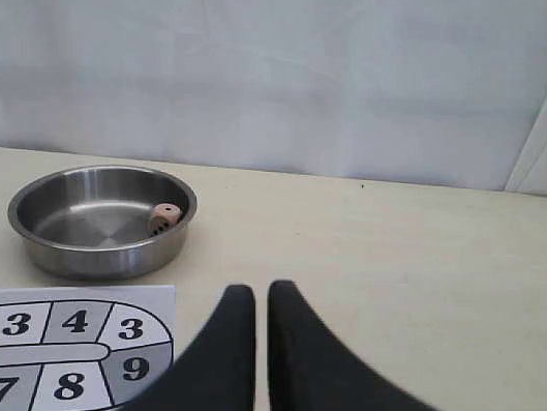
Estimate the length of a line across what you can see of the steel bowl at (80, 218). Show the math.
Physical span ≈ 16.1 cm
Edge pixels: (9, 222), (188, 222)
Span in pixels = 188 - 9 = 179 px
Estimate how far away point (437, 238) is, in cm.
58.6
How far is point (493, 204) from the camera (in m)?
0.680
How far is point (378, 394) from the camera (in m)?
0.069
